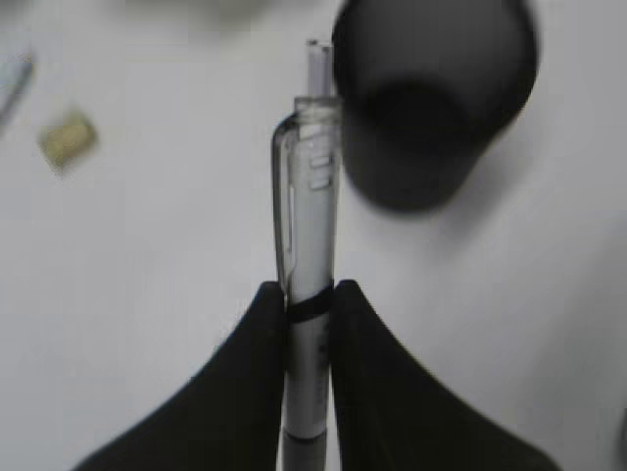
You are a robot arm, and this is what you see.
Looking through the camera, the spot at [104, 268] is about 11 inches away.
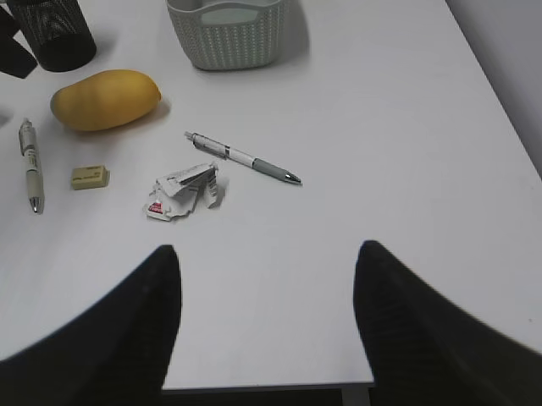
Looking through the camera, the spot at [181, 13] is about 18 inches away.
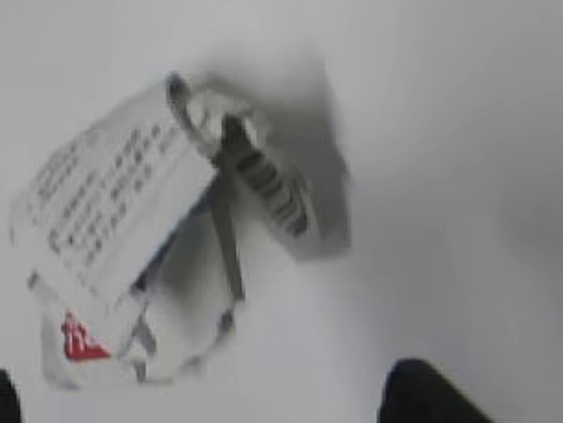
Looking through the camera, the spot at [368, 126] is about 7 inches away.
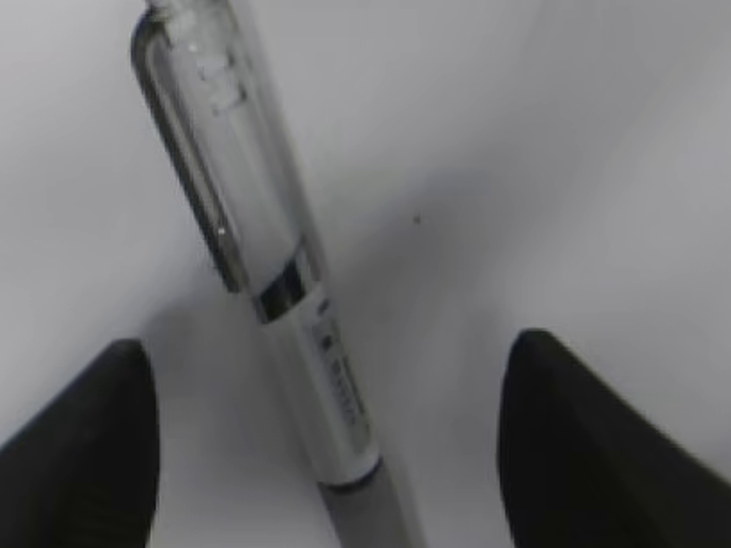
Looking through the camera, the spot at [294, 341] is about 5 inches away.
